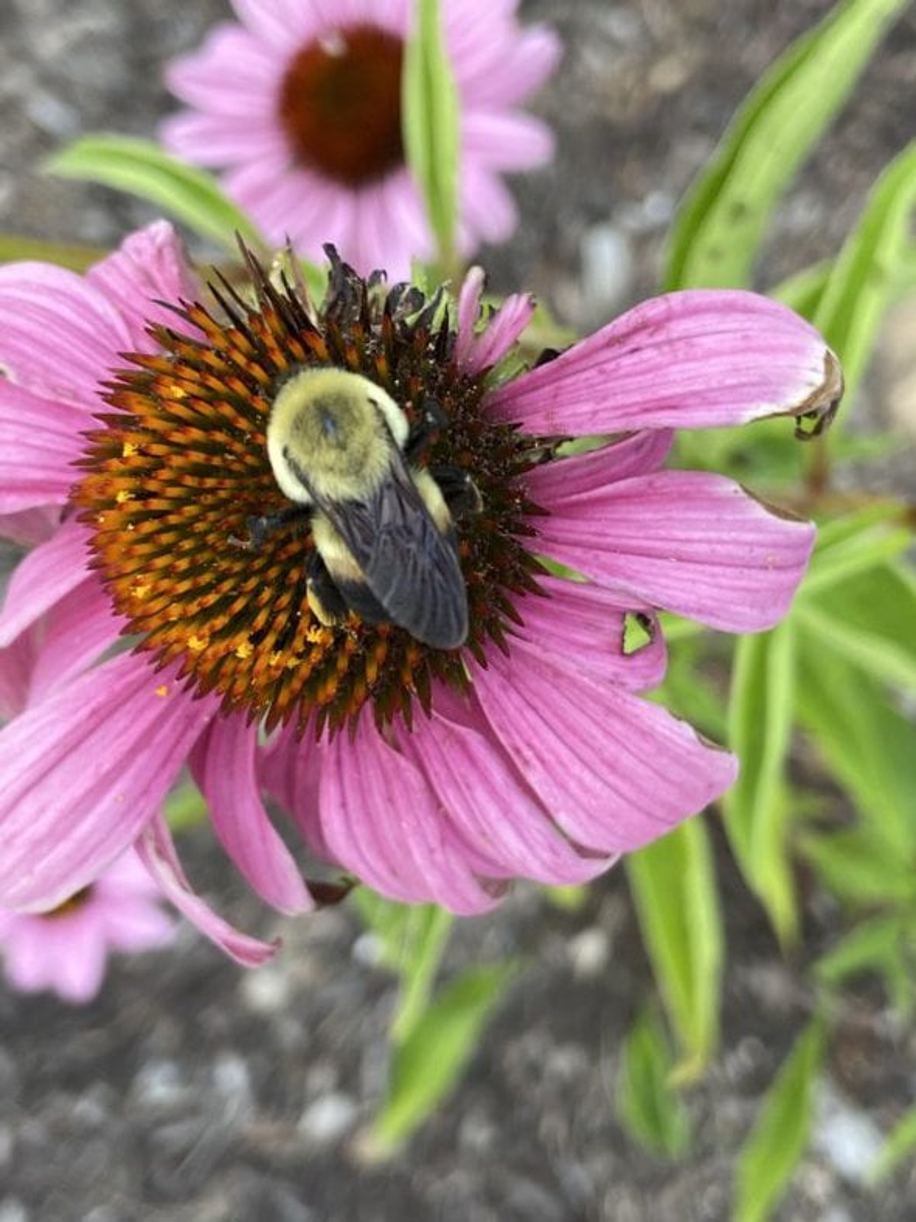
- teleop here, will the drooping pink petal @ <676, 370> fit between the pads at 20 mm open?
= Yes.
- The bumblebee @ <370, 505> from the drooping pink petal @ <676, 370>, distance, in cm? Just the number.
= 2.3
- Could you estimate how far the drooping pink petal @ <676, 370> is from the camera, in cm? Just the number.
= 13.2
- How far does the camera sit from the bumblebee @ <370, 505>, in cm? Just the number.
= 12.9
